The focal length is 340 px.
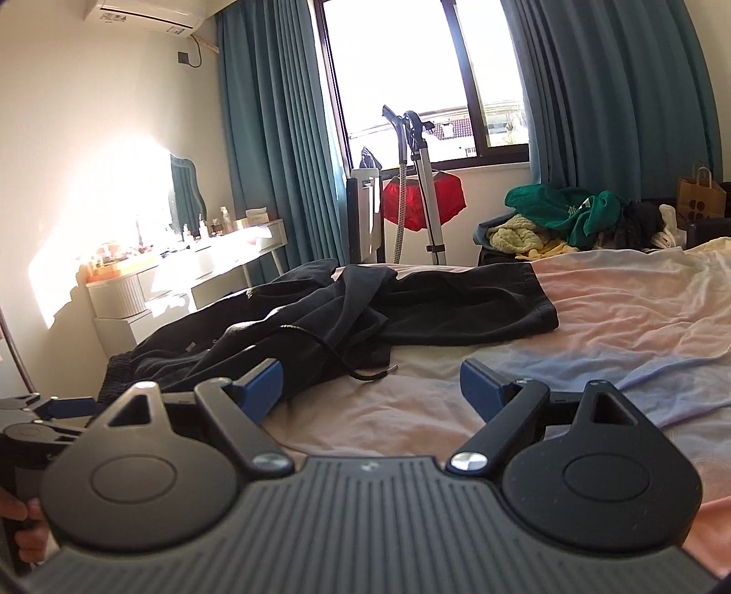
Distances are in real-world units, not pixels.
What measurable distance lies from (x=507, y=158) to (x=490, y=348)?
164.5cm

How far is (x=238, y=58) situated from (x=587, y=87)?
7.479 feet

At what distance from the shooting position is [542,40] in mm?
1273

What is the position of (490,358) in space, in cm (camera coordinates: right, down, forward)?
(15.2, 9.4, 41.3)

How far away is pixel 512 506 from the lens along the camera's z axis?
0.142ft

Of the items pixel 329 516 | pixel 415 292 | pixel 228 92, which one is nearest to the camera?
pixel 329 516

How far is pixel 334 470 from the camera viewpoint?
0.173 ft

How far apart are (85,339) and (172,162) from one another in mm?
1168

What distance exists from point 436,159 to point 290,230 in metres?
1.014

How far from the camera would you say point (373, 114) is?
2041 millimetres

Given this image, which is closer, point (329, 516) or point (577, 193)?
point (329, 516)

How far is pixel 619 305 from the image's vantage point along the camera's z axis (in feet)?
1.528

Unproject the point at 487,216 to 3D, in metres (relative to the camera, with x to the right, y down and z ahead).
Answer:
(0.644, -0.387, 1.808)

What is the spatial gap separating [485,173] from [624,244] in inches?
36.85

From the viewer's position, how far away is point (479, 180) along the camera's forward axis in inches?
70.85

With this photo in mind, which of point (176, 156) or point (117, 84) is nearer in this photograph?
point (117, 84)

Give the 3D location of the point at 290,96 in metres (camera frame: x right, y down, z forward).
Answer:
(-0.539, -1.247, 1.947)

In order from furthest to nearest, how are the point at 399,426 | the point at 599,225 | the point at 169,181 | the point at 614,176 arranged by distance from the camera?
the point at 169,181
the point at 614,176
the point at 599,225
the point at 399,426

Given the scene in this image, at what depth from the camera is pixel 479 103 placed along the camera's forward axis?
1.752 meters

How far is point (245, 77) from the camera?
1984 millimetres

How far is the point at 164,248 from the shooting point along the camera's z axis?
157.3cm

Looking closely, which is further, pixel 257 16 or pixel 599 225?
pixel 257 16

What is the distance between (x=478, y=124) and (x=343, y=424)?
75.96 inches
